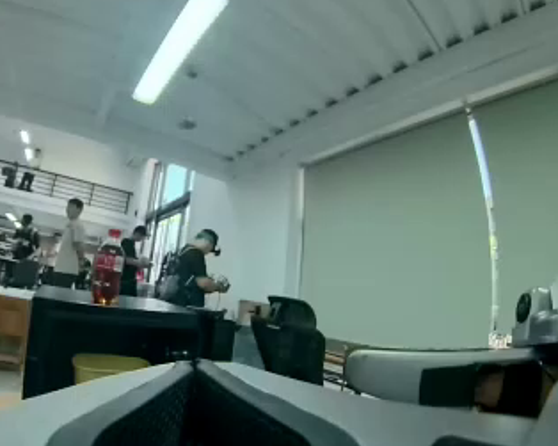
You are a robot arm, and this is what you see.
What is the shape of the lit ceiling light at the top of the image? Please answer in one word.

Rectangular

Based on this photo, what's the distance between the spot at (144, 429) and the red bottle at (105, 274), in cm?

~49 centimetres

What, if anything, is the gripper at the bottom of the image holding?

The gripper does not appear to be holding anything.

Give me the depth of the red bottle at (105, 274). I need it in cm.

~45 centimetres

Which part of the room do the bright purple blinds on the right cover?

The blinds on the right are not bright purple but a pale greyish green, and they cover the windows along the wall.

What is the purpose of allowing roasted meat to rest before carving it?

Resting helps the meat retain its juices when it is carved.

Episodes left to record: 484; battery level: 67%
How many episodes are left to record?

There are 484 episodes left to record.

